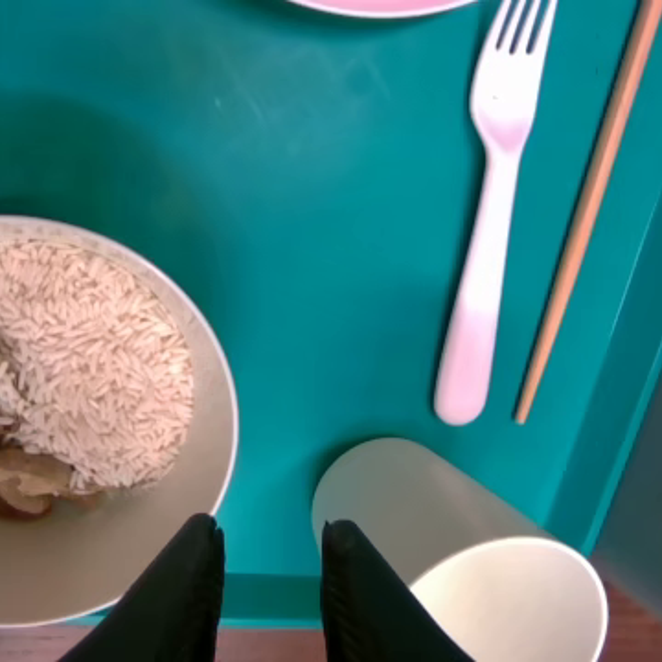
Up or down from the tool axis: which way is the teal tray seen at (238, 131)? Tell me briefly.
It's up.
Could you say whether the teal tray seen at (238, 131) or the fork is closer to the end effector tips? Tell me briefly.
It would be the teal tray.
